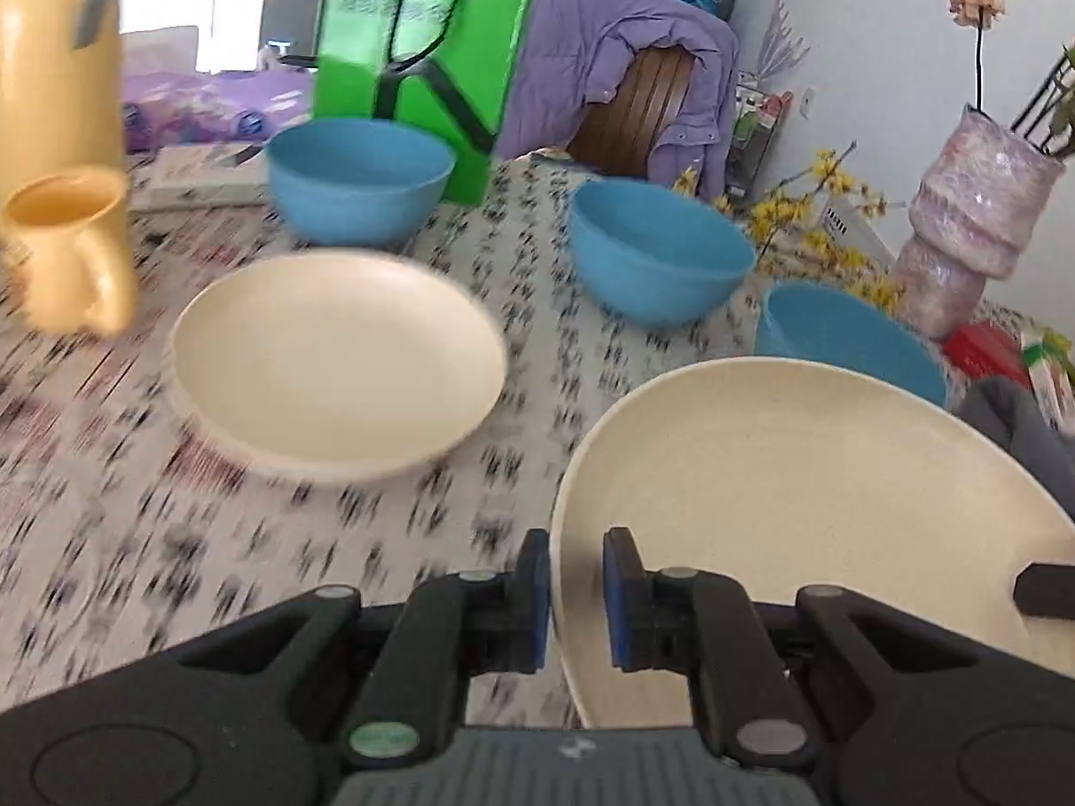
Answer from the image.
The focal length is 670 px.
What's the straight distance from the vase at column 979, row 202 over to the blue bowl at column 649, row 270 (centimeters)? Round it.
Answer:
37 cm
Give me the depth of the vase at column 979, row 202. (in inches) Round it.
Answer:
21 in
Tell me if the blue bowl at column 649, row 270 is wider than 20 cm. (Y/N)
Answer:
N
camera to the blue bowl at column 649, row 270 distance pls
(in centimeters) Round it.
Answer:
43 cm
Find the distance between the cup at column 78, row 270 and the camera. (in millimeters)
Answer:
306 mm
